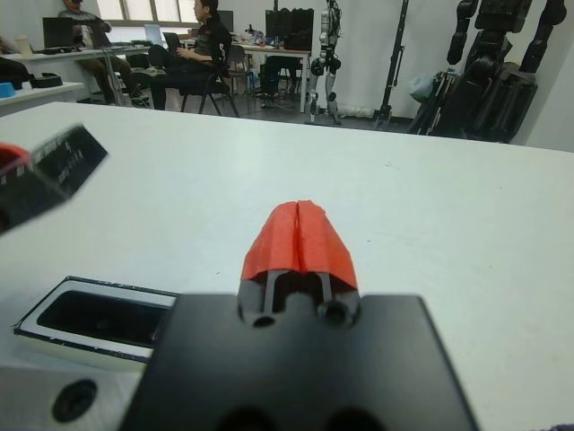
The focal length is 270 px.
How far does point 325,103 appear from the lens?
282.6 centimetres

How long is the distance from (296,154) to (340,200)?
6.38 inches

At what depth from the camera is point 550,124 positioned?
1884 mm

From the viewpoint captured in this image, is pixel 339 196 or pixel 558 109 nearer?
pixel 339 196

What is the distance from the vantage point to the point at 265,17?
2.842 m

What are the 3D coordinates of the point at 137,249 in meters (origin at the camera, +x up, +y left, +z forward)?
(-0.016, 0.147, 0.248)

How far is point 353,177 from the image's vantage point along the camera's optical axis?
1.297 feet

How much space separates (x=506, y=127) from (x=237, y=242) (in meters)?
2.564

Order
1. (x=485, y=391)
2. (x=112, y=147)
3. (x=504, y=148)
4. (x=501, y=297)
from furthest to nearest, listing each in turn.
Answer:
(x=504, y=148), (x=112, y=147), (x=501, y=297), (x=485, y=391)

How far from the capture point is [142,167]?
395mm

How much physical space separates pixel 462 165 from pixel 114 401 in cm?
53.0

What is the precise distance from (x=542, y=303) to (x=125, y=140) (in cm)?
62.3

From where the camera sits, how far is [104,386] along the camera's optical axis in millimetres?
151

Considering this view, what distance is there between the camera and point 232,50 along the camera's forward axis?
2.626 metres

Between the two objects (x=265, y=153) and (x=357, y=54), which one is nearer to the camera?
(x=265, y=153)

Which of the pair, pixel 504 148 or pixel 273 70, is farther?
pixel 273 70

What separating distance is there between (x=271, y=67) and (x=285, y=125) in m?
3.128

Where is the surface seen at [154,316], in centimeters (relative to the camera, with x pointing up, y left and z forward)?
(-5.4, 9.0, 17.1)

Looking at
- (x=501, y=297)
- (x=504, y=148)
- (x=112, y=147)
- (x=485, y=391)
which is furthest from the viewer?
(x=504, y=148)

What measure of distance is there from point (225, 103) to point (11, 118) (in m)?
2.484

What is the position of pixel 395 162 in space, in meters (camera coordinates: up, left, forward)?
(0.116, -0.166, 0.447)

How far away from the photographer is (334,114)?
272.0 cm

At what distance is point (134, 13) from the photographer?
3.328 metres
